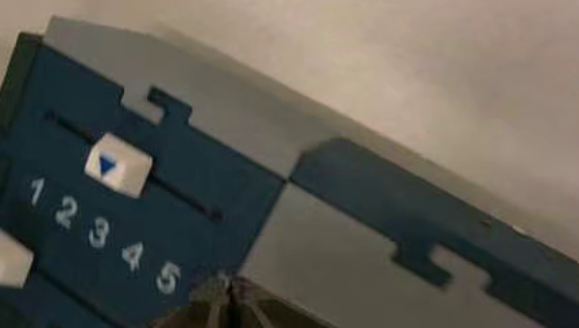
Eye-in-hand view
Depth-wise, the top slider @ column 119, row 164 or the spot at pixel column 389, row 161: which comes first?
the top slider @ column 119, row 164
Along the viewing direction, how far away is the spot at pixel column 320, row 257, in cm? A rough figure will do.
18 centimeters
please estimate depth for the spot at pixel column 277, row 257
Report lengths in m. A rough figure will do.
0.18 meters
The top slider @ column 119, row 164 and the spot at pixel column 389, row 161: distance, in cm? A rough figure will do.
11 centimeters
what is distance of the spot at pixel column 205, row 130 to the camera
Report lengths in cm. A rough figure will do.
19 centimeters
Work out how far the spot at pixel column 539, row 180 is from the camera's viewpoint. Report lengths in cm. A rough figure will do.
25 centimeters
